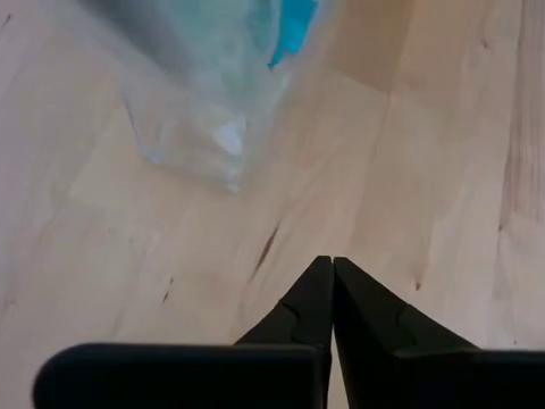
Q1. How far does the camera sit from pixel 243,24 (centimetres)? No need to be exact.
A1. roughly 23 centimetres

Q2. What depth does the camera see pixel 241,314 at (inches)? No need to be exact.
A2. roughly 7 inches

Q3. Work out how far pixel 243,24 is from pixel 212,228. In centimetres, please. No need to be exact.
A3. roughly 13 centimetres

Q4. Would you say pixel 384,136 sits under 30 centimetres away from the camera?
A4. yes

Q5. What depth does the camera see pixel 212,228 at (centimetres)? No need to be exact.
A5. roughly 19 centimetres

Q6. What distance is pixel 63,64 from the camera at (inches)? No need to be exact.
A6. roughly 8 inches

